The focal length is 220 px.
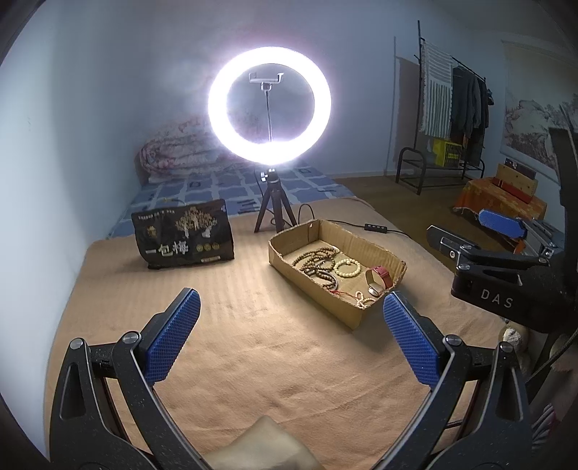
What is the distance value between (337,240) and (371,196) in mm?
1323

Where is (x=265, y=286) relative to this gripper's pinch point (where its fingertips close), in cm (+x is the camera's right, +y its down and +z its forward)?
(-4.9, 8.4, 31.3)

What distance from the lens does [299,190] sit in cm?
93.2

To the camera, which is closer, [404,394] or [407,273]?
[404,394]

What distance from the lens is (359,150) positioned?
6.459ft

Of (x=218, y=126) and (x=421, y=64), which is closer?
(x=218, y=126)

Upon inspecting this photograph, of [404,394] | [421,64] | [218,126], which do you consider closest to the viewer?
[404,394]

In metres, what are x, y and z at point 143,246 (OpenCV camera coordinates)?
(-0.345, 0.042, 0.442)

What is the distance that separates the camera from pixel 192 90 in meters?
1.24

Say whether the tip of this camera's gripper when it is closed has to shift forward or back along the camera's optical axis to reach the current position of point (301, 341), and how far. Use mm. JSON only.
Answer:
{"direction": "forward", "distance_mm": 200}

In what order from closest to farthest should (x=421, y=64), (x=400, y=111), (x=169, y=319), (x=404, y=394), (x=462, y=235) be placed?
1. (x=169, y=319)
2. (x=404, y=394)
3. (x=462, y=235)
4. (x=421, y=64)
5. (x=400, y=111)

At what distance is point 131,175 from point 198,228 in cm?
80.9

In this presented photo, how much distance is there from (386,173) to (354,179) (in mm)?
444

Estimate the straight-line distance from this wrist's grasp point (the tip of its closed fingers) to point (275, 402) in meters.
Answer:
0.23

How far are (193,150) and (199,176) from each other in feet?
0.48

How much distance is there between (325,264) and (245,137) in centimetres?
33.0

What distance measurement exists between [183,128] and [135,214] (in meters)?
0.79

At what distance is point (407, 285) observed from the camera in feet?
1.41

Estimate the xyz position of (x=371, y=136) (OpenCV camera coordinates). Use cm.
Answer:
(79.2, -89.4, 193.1)

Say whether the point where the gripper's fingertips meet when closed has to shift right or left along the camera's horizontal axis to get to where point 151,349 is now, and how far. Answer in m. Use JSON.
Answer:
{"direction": "left", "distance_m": 0.052}

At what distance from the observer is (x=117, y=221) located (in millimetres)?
725

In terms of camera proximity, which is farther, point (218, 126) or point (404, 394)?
point (218, 126)

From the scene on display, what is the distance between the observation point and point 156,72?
1064 mm

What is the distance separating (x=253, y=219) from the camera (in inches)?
27.05

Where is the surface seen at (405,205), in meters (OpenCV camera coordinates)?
(0.894, -0.177, 1.561)

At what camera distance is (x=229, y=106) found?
0.41 meters

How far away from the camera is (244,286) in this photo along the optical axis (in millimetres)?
440
